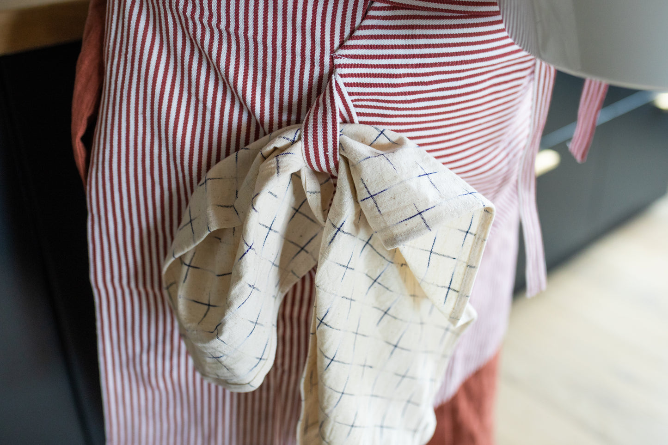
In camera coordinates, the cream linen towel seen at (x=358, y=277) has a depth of 78.4 cm.
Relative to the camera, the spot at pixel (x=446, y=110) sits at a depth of 81.1 cm.
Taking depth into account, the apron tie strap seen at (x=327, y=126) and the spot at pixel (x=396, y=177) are 7.3 cm apart.
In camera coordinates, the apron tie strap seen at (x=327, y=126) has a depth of 74.5 cm.
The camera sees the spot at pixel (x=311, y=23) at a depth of 73.1 cm.
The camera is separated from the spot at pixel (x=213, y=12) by 73.2 cm.
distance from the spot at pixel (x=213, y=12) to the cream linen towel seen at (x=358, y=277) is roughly 25.8 cm
